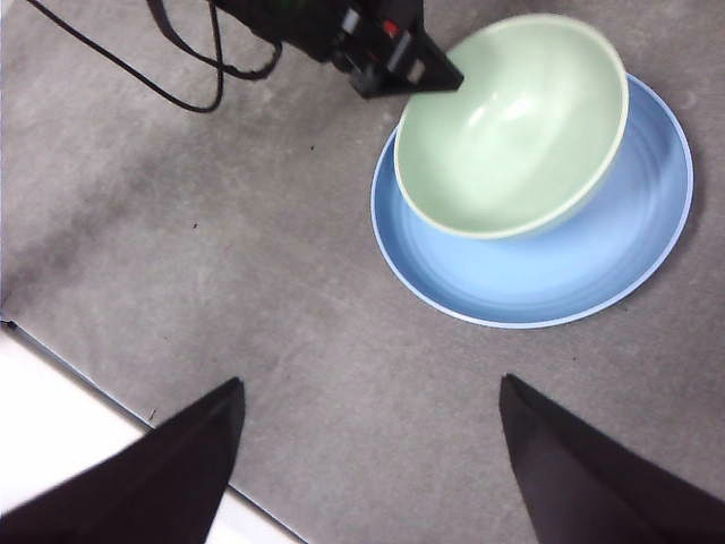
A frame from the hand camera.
Compared with the spot now at the image centre, does the green bowl at [500, 158] slip out of the picture earlier or later when the camera turns right?
Later
From the camera's own point of view, is the green bowl at [500, 158] toward its left or right?
Right
